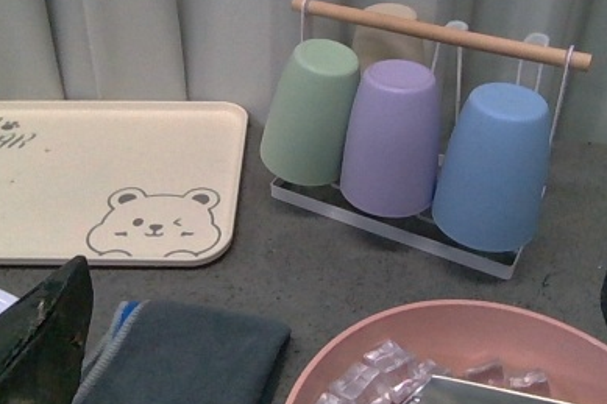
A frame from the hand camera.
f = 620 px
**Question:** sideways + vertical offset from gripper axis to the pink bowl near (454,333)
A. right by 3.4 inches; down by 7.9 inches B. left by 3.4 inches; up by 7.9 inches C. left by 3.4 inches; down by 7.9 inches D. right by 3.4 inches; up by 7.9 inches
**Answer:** A

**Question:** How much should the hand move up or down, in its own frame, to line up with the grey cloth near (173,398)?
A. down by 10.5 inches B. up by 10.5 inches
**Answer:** A

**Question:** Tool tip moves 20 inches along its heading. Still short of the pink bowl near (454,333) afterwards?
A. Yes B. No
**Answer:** B

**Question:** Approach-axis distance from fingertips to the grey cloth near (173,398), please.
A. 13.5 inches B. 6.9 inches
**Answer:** B

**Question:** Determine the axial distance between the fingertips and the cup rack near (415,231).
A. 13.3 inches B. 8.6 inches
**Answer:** A

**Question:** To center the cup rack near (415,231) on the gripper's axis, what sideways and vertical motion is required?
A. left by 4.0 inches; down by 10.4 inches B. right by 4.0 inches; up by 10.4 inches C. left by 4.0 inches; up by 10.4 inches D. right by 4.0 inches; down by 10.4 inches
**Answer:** D

